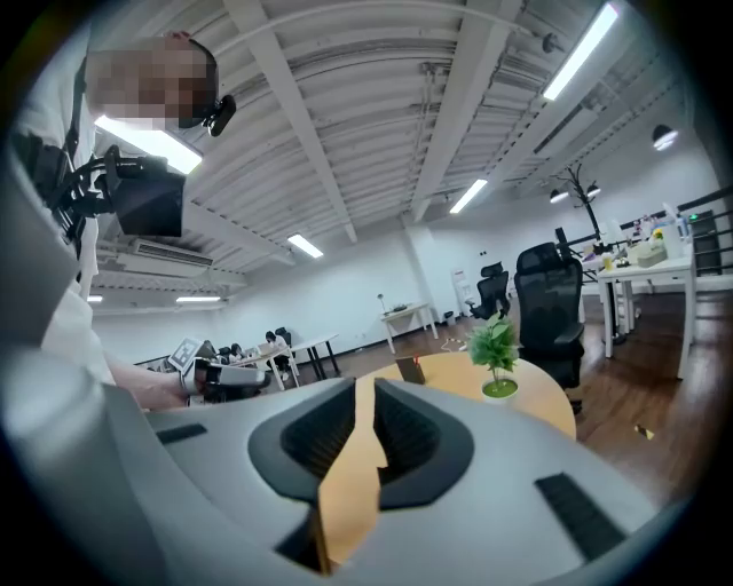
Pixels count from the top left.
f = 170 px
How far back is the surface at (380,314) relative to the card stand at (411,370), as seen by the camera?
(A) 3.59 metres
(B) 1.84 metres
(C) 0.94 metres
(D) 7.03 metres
A

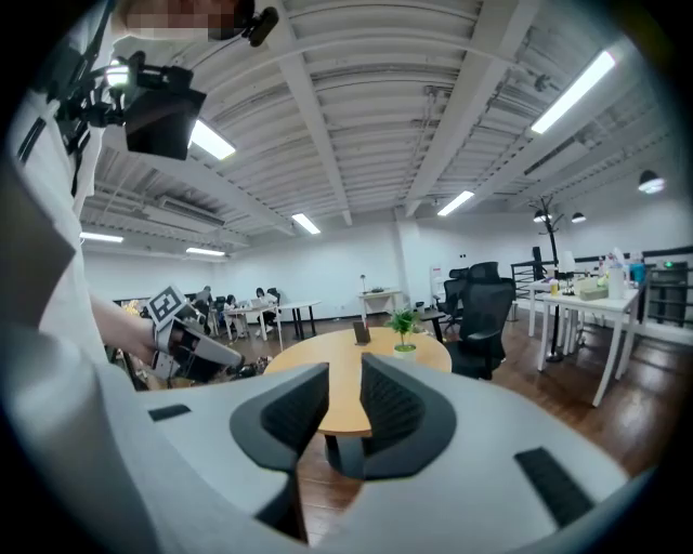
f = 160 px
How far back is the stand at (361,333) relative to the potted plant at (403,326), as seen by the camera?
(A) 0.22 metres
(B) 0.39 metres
B

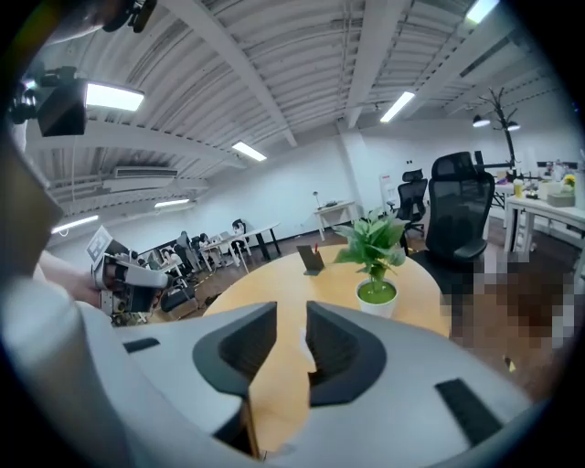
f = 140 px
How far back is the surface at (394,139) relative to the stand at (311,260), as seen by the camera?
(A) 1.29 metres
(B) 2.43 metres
B

